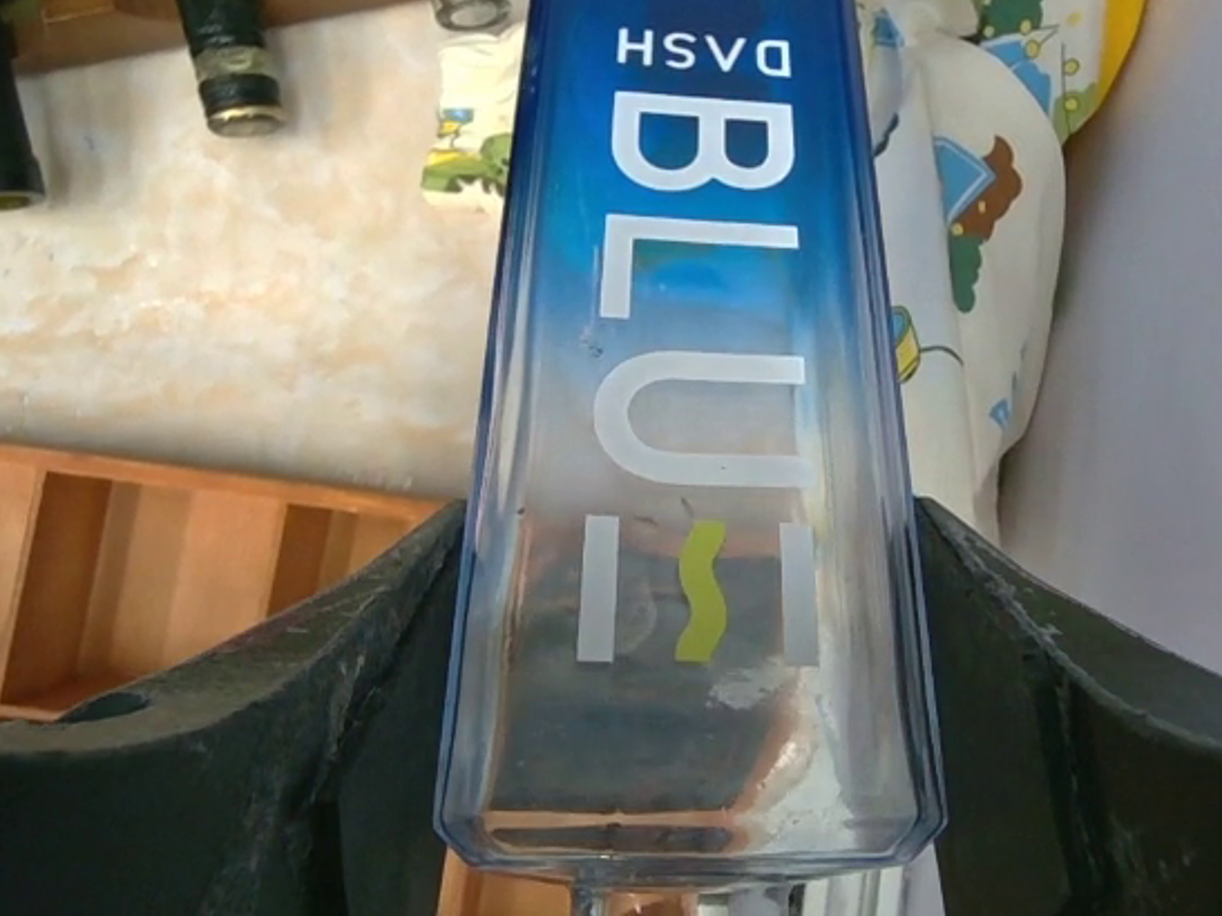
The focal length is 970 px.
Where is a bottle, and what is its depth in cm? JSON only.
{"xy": [689, 716], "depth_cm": 11.1}
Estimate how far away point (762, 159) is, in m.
0.15
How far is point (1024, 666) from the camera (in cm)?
8.8
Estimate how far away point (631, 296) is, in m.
0.14
